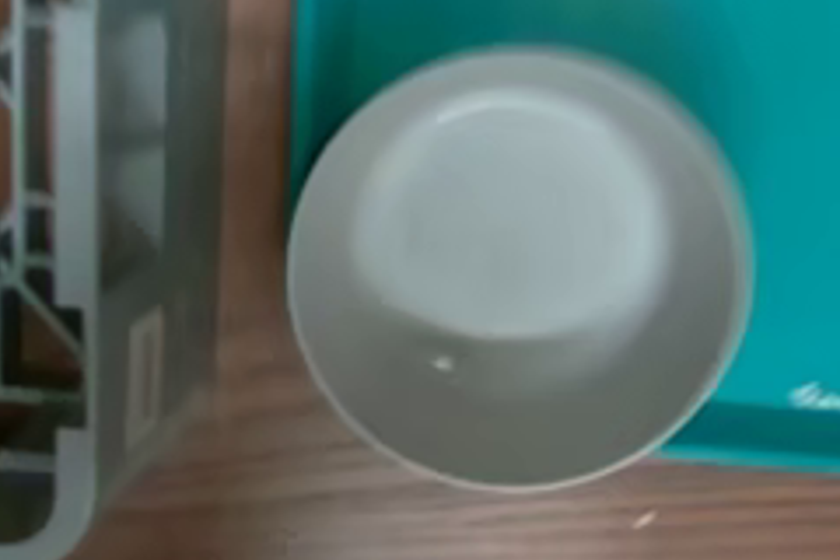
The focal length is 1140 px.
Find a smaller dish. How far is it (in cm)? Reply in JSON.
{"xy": [516, 243], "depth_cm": 34.2}
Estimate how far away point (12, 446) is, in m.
0.321
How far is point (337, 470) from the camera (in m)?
0.370
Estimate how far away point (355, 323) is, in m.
0.331
